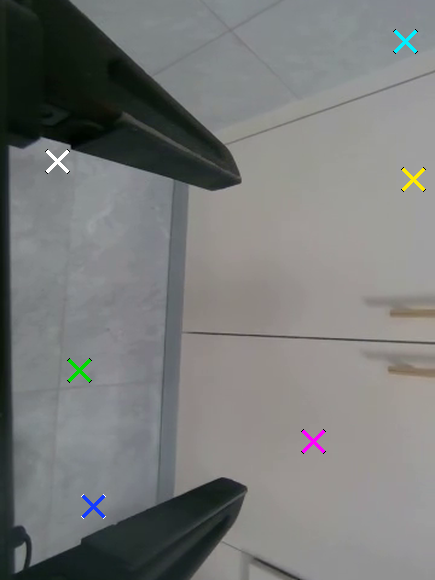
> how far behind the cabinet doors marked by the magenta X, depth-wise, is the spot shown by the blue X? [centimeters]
Relative to the cabinet doors marked by the magenta X, the spot shown by the blue X is further back by 17.2 cm.
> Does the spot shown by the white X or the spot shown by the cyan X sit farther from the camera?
Between the spot shown by the white X and the spot shown by the cyan X, the one lying at greater depth is the spot shown by the white X.
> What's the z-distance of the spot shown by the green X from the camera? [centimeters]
The camera sees the spot shown by the green X at a depth of 82.4 cm.
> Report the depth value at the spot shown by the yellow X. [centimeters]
The spot shown by the yellow X appears at a camera distance of 59.3 cm.
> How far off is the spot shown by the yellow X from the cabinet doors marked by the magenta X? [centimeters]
Measured point to point, the cabinet doors marked by the magenta X and the spot shown by the yellow X are 44.3 cm apart.
